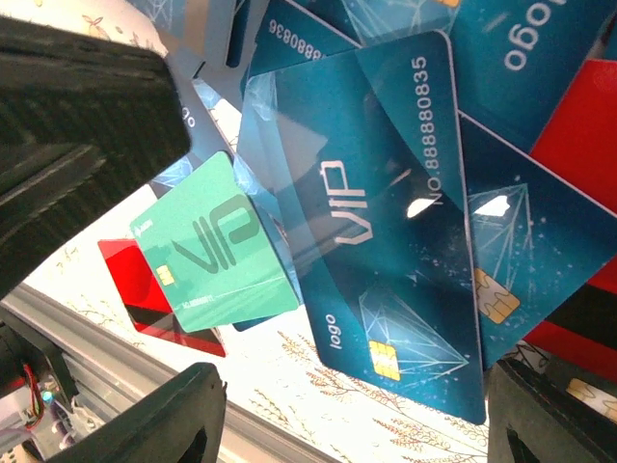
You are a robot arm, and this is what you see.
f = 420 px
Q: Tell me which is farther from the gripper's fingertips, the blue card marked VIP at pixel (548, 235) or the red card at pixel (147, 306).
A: The red card
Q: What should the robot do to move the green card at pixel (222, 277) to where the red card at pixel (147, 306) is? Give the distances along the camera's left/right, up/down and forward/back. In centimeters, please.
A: Left: 5.3 centimetres, then down: 2.0 centimetres, then forward: 5.3 centimetres
